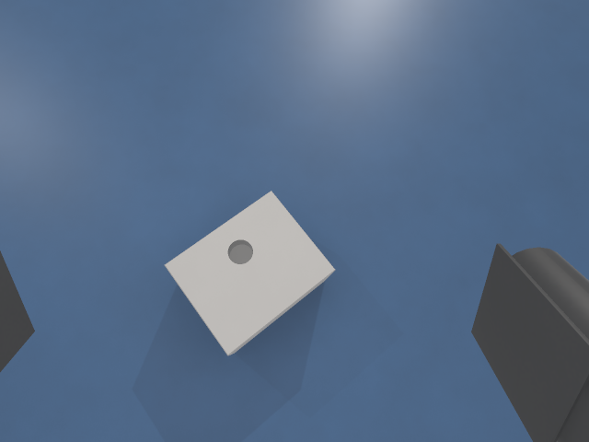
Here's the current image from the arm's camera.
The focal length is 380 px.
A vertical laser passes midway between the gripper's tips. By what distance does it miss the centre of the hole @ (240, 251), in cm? approx. 4 centimeters
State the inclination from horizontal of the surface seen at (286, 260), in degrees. approx. 0°
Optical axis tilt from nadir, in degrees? approx. 18°
